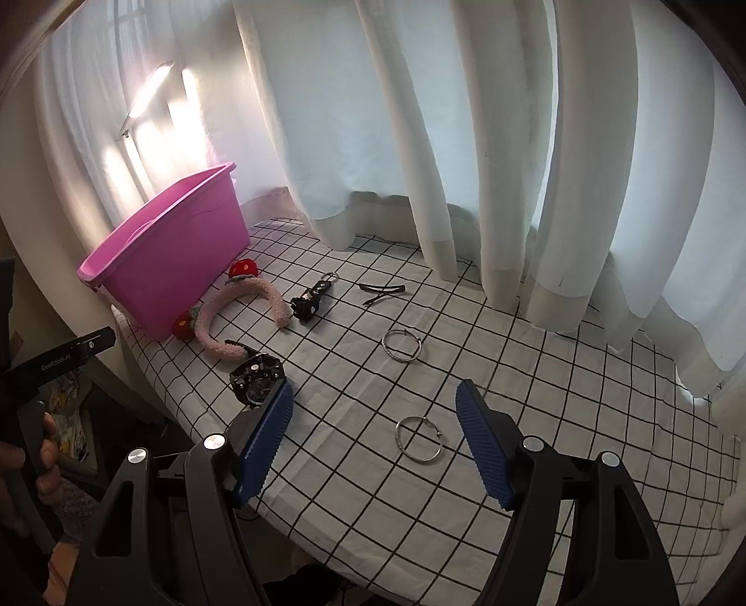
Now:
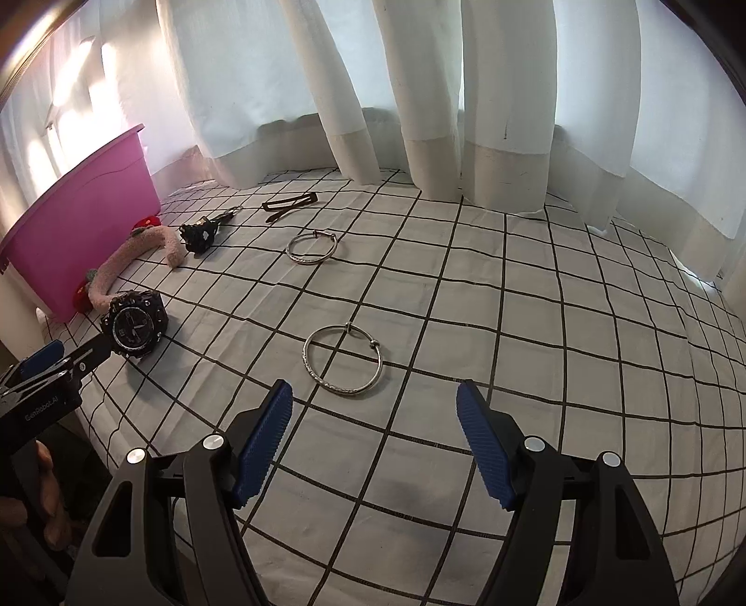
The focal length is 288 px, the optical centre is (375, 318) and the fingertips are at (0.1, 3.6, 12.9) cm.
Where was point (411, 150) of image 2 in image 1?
[486, 271]
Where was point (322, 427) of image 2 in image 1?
[402, 478]
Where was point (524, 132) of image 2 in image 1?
[575, 282]
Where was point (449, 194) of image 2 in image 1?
[508, 304]
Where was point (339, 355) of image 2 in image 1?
[416, 436]
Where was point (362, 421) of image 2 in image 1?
[425, 477]
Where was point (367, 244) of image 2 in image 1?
[442, 350]
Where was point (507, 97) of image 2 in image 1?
[569, 255]
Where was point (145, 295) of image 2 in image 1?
[273, 367]
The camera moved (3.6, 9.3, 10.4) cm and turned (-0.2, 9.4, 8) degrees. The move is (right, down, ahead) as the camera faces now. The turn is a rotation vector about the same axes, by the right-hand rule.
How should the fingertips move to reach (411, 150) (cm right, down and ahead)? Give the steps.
Same point in image 1: (486, 271)
Lens distortion: too large to triangulate
Estimated depth ≈ 24.8 cm
Right of the camera ≈ 3.6 cm
Down from the camera ≈ -16.6 cm
From the fingertips = (right, down, depth) - fingertips = (3.6, -16.6, 24.8) - (0.1, 3.6, 12.9) = (3.5, -20.2, 11.9) cm
Is that point where the fingertips would close? no
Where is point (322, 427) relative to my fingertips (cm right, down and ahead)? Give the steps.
Same point in image 1: (402, 478)
Lens distortion: too large to triangulate
Estimated depth ≈ 14.4 cm
Right of the camera ≈ -2.8 cm
Down from the camera ≈ 5.8 cm
From the fingertips = (right, down, depth) - fingertips = (-2.8, 5.8, 14.4) - (0.1, 3.6, 12.9) = (-2.9, 2.2, 1.5) cm
Is that point where the fingertips would close? no
